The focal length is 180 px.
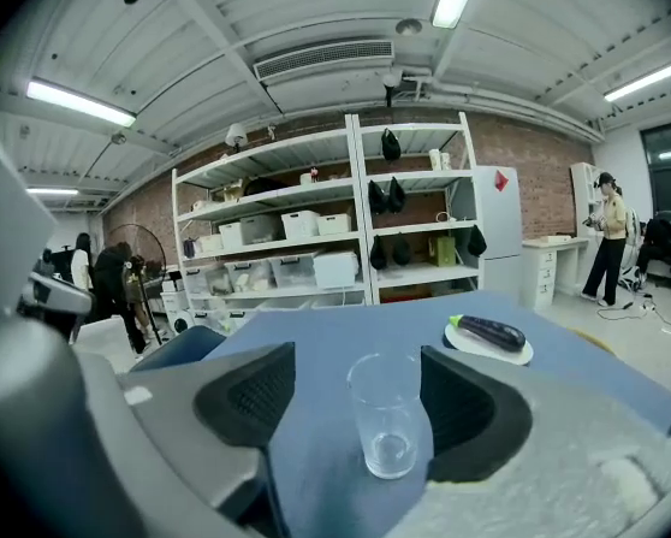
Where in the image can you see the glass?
(384, 420)

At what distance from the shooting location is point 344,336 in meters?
0.417

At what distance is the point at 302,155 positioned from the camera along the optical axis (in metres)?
1.618

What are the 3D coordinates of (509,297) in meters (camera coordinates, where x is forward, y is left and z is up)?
(0.399, -0.509, -0.094)

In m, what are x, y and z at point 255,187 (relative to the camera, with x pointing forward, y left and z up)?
(1.428, 0.697, 0.690)

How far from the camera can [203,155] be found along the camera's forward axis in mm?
2098

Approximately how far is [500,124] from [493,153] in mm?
526

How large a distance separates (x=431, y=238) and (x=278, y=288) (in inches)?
61.54

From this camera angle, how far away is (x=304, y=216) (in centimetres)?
144.2

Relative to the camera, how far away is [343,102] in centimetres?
160.6

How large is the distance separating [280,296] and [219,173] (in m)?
1.450

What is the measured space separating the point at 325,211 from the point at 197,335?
5.865 ft

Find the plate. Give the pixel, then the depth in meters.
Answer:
[486, 349], 0.239 meters

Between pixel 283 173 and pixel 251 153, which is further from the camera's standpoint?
pixel 283 173

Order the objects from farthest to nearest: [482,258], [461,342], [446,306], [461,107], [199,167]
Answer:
[199,167]
[461,107]
[482,258]
[446,306]
[461,342]

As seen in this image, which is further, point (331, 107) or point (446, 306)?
point (331, 107)

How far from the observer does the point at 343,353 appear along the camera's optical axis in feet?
1.161

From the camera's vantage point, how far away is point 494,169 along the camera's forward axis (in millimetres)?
1111

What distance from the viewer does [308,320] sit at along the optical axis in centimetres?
52.5
